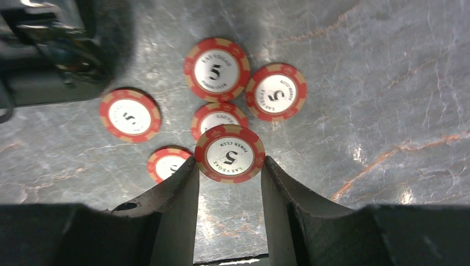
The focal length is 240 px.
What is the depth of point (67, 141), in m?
0.170
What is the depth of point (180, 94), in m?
0.155
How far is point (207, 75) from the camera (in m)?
0.147
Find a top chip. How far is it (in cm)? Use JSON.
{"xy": [216, 62], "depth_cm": 14.3}
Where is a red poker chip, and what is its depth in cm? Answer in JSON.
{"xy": [229, 152], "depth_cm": 13.2}
